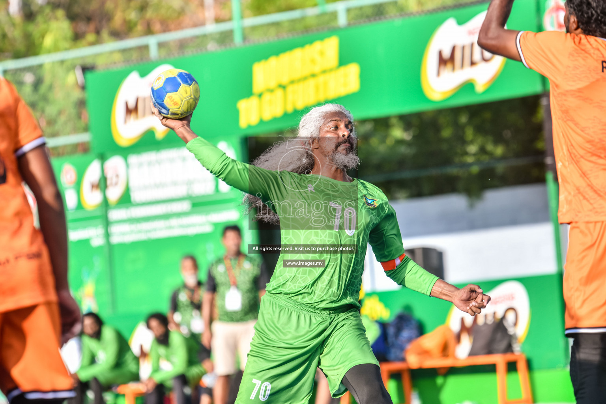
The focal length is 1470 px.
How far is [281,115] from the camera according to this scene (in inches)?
756

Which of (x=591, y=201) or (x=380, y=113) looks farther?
(x=380, y=113)

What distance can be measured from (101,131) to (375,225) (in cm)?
1348

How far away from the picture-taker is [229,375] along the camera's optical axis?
16.2 meters

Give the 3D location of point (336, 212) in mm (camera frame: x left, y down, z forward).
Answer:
(-173, 56, 7656)

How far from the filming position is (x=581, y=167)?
23.9 ft

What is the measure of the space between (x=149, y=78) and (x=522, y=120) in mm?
11322

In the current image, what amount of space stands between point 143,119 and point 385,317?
5123 mm

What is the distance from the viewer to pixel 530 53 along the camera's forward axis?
7687 millimetres

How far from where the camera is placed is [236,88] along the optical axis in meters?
19.5

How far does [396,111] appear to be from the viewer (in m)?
17.7

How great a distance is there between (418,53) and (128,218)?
18.8ft

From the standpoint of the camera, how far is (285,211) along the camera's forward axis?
7602 mm

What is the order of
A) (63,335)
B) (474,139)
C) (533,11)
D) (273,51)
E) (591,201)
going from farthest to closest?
(474,139) → (273,51) → (533,11) → (591,201) → (63,335)

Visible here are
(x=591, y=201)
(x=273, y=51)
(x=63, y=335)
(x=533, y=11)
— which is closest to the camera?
(x=63, y=335)

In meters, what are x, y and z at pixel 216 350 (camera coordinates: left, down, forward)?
(0.95, 1.64, 16.23)

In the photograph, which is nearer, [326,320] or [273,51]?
[326,320]

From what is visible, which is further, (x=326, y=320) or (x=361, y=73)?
(x=361, y=73)

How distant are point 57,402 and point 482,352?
37.9 ft

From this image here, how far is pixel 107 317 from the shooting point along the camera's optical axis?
19.4m

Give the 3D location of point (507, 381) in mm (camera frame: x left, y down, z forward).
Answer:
(-2258, 1988, 16312)

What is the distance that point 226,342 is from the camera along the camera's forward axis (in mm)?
16156

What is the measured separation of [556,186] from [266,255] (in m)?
4.59
